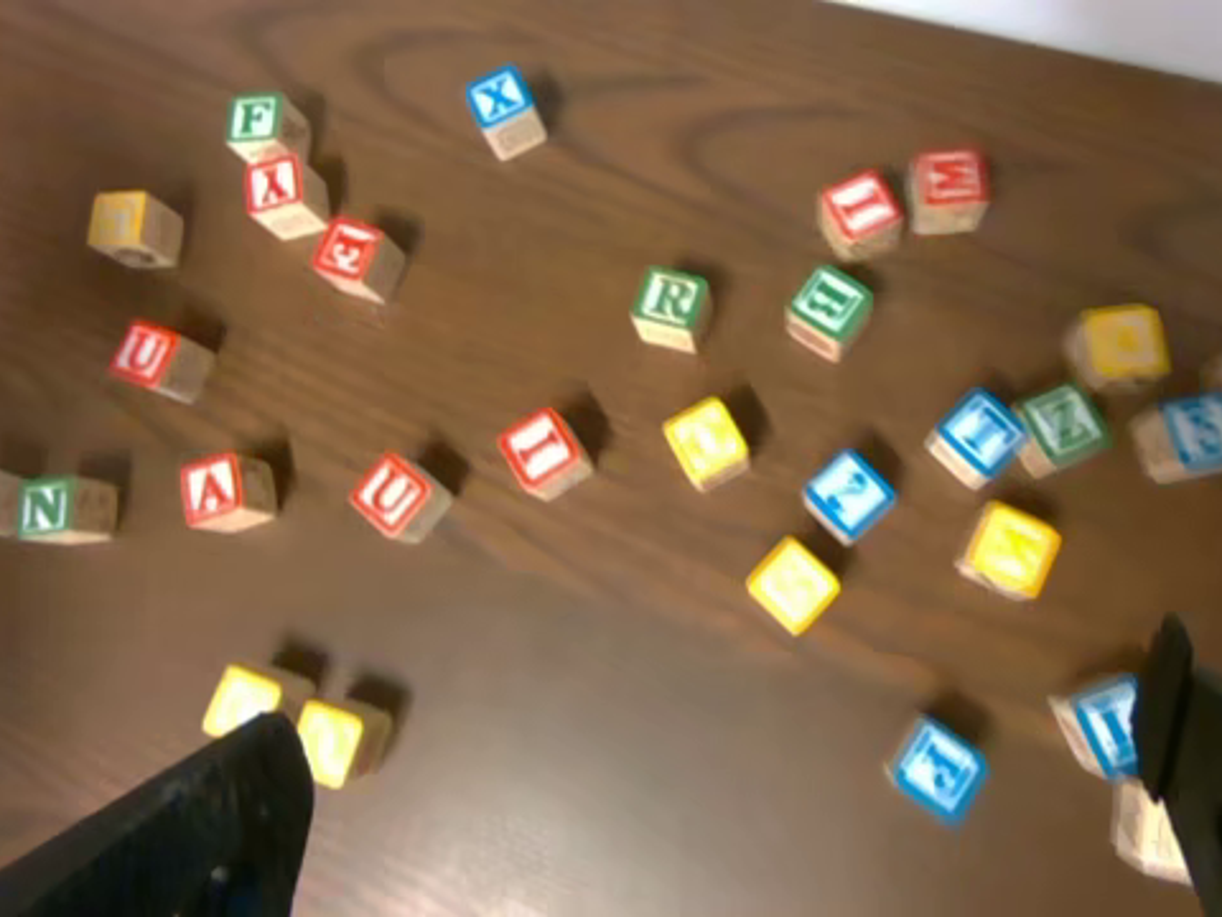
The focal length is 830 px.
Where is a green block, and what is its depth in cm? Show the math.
Location: (1062, 421)
Opposite edges: (1049, 394), (1081, 458)
Apparent span = √((1081 − 1049)² + (458 − 394)²) = 72 px
True span ≈ 3.2 cm
Depth = focal length × true span / apparent span = 830 × 3.2 / 72 = 36.9 cm
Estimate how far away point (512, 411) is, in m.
0.427
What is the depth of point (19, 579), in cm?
43.5
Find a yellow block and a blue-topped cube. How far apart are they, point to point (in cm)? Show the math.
Yellow block: pixel (701, 431), depth ≈ 38.3 cm
Blue-topped cube: pixel (849, 495), depth ≈ 37.1 cm
Gap in the image plane ≈ 7.2 cm
Depth gap = 38.3 − 37.1 = 1.2 cm
Straight-line distance = √(gap in the image plane² + depth gap²) = √(7.2² + 1.2²) = 7.3 cm
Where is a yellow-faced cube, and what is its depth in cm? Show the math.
Location: (793, 584)
Opposite edges: (766, 557), (822, 613)
Apparent span = √((822 − 766)² + (613 − 557)²) = 79 px
True span ≈ 3.4 cm
Depth = focal length × true span / apparent span = 830 × 3.4 / 79 = 35.7 cm
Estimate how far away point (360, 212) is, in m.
0.460
